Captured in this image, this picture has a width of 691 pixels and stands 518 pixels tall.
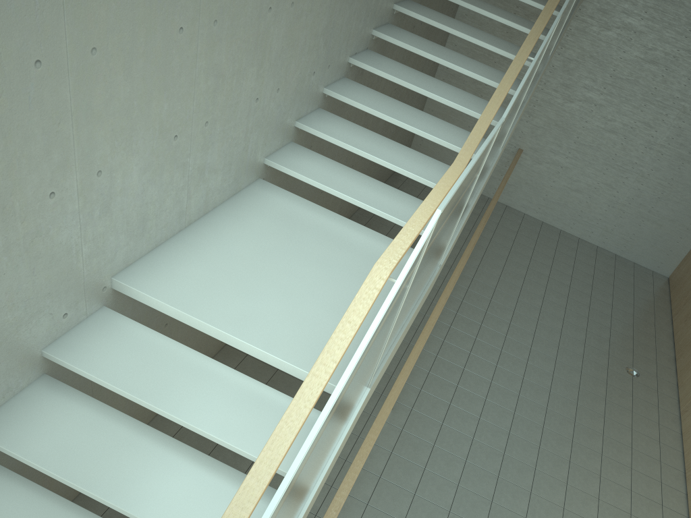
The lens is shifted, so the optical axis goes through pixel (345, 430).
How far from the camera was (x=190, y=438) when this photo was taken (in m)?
4.57

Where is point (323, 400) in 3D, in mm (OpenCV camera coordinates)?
(-201, -278, 5266)

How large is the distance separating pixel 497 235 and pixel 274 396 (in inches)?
264

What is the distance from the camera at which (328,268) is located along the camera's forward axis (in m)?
3.82

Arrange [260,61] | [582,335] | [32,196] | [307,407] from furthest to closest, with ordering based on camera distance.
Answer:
[582,335], [260,61], [32,196], [307,407]

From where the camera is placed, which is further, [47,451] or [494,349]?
[494,349]

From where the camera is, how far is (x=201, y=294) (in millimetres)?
3280

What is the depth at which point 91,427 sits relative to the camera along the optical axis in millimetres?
2851

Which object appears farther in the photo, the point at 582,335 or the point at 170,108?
the point at 582,335

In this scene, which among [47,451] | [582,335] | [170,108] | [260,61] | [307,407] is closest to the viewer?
[307,407]

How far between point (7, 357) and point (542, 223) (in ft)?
28.8

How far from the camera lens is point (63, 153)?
2425 mm

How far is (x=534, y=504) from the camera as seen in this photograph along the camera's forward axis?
201 inches

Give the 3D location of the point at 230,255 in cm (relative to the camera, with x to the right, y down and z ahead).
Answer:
(-73, -111, 362)

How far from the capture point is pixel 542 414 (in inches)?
236

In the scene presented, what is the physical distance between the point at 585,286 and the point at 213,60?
662cm

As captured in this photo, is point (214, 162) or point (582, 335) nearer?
point (214, 162)

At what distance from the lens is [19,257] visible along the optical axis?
2.46 meters

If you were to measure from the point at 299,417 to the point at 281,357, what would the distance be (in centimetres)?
108

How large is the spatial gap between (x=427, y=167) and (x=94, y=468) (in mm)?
3540

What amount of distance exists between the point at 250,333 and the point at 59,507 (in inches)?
51.4

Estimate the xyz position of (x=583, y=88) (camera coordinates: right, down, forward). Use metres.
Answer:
(3.37, -4.85, 8.13)

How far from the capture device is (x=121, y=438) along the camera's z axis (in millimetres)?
2856
